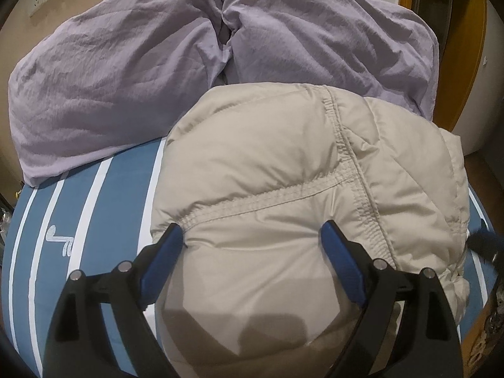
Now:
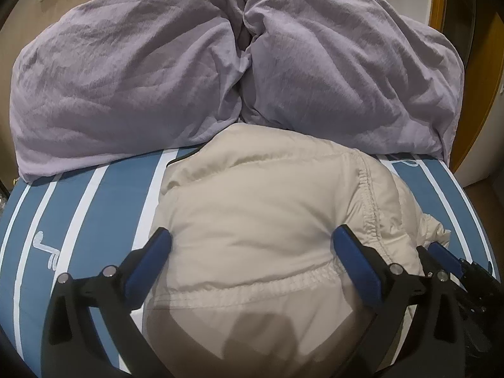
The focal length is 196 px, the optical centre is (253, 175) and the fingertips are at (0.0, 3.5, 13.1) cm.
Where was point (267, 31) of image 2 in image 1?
[243, 25]
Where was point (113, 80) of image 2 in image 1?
[114, 79]
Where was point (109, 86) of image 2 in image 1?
[111, 85]
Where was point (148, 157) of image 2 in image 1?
[149, 144]
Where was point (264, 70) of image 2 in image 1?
[244, 59]
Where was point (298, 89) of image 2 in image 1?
[274, 72]
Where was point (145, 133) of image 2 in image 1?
[145, 123]
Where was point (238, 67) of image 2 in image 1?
[221, 58]
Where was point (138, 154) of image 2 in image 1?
[139, 143]
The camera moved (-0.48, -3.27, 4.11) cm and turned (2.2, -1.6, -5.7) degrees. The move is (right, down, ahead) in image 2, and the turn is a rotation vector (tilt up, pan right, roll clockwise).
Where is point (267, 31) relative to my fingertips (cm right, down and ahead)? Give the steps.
Match in image 1: (243, 25)
Lens distortion: too large to triangulate
Estimated depth ≈ 21.5 cm
Right of the camera ≈ 1.9 cm
Down from the camera ≈ -19.9 cm
From the fingertips = (right, down, depth) - fingertips = (1.9, -19.9, 21.5) - (0.0, 3.5, 13.1) = (1.9, -23.4, 8.4) cm
Between the fingers? no
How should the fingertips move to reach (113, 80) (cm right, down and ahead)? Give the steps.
Match in image 1: (114, 79)
Lens distortion: significant, but it mostly cancels in the depth
Corrected for the turn = (114, 79) rotated by (-2.2, 1.6, 5.7) degrees = (134, 77)
Disparity in x = 134 - 113 = 21 px
Pixels from centre = 134 - 253 = -119 px
Depth = (focal length × move right - pixels from centre × move ahead) / disparity = (196 × (-0.48) - (-119) × 4.11) / 21 = (-94.08 - (-489.09)) / 21 = 395.01 / 21 = 18.8 cm
Right of the camera ≈ -18.6 cm
Down from the camera ≈ -12.8 cm
From the fingertips = (right, down, depth) - fingertips = (-18.6, -12.8, 18.8) - (0.0, 3.5, 13.1) = (-18.6, -16.3, 5.7) cm
Between the fingers? no
